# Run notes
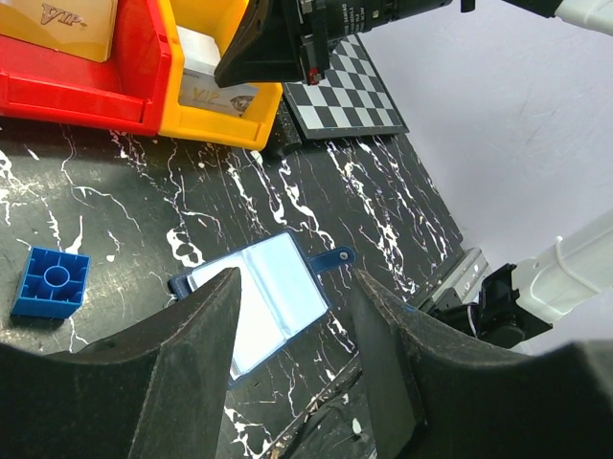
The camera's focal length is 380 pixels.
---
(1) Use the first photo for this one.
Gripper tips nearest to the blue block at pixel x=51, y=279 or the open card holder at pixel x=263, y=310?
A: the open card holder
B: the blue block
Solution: B
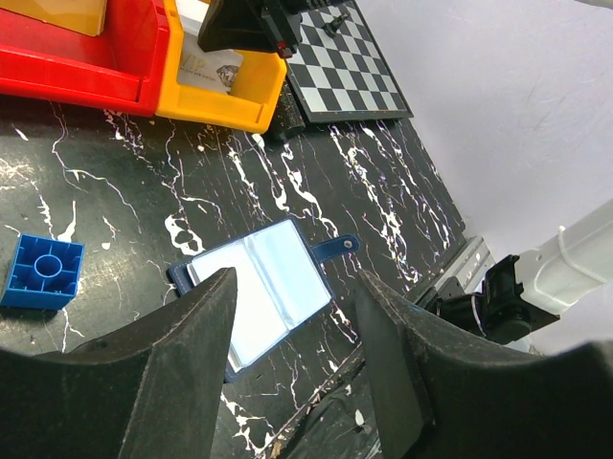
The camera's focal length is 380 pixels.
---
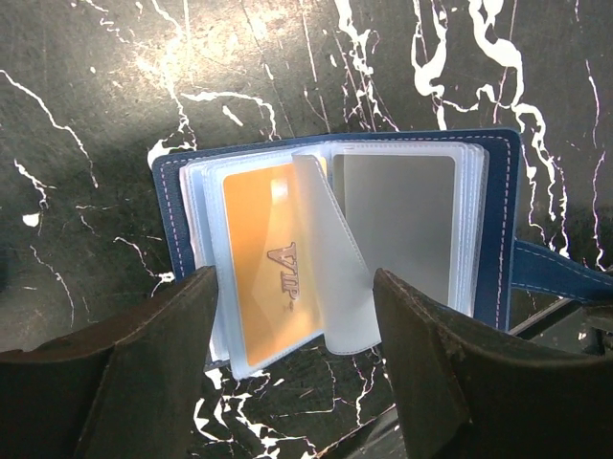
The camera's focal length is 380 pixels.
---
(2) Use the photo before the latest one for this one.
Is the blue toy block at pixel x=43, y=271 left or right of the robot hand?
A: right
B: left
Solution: B
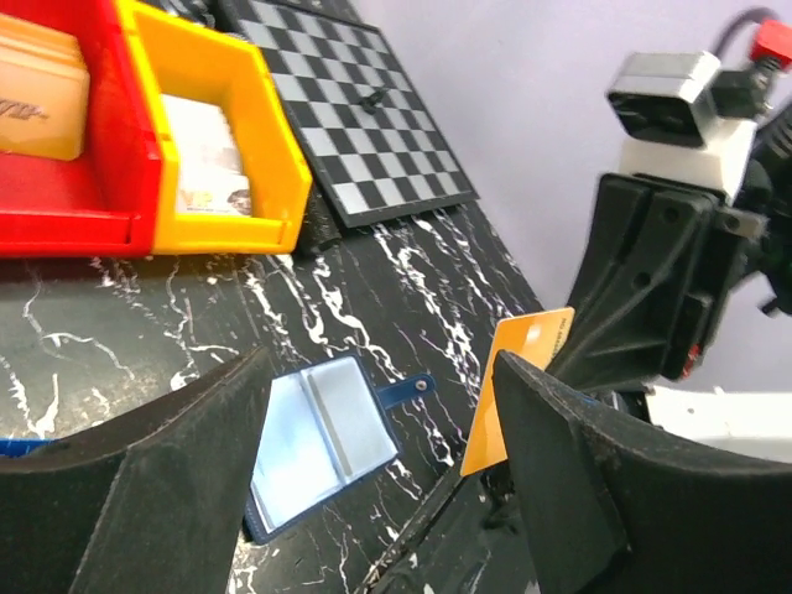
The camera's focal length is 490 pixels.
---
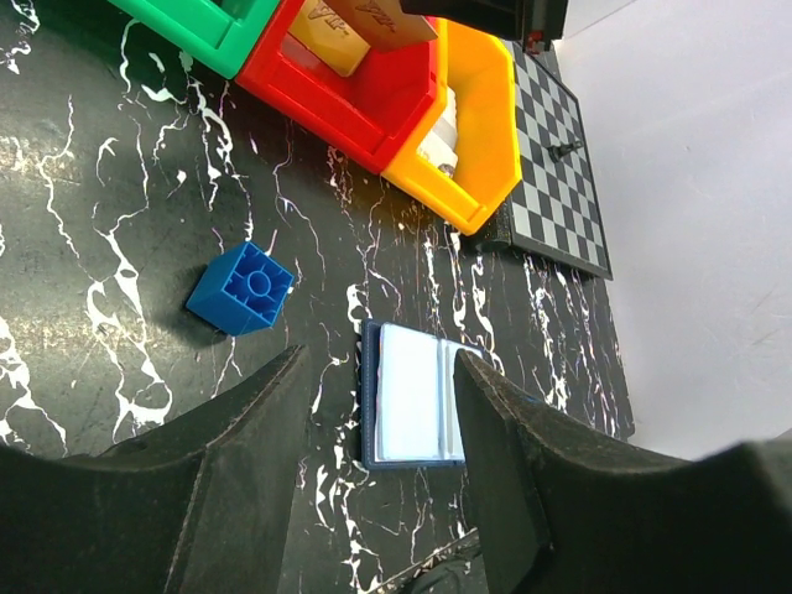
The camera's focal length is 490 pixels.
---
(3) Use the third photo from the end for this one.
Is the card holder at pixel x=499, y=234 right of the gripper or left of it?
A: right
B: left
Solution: A
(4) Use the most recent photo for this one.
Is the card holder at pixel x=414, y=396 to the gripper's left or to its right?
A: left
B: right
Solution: B
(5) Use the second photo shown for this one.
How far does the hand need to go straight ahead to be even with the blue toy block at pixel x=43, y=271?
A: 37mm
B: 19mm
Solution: A
